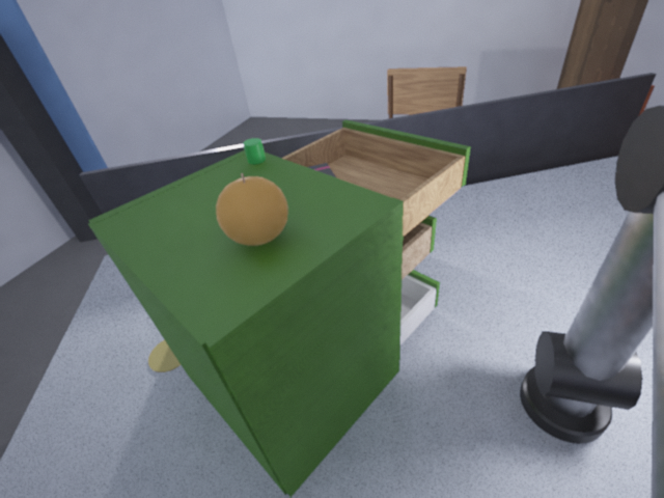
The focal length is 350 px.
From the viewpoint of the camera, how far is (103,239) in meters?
0.465

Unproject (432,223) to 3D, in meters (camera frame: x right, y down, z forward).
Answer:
(0.173, -0.044, 0.612)

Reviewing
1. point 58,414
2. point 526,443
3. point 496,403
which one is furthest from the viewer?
point 58,414

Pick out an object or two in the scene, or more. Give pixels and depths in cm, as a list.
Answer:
- cylinder (254, 150): 57.8 cm

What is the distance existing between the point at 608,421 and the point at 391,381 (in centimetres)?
34.5

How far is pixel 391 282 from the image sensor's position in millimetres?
523

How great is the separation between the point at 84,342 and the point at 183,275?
2.154 feet

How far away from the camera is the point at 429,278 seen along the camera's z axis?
76.2cm

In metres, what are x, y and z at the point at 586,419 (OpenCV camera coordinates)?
(0.404, 0.271, 0.563)

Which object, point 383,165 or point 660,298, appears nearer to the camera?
point 660,298

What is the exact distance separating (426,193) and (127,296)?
2.756ft

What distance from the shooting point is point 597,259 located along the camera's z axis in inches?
34.54

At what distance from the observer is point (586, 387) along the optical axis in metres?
0.504

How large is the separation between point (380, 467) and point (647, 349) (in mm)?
563

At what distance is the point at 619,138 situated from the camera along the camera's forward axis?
1.375m

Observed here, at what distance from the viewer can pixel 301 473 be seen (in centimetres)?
54.8

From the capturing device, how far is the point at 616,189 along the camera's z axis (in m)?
0.380

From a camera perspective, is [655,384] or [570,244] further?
[570,244]
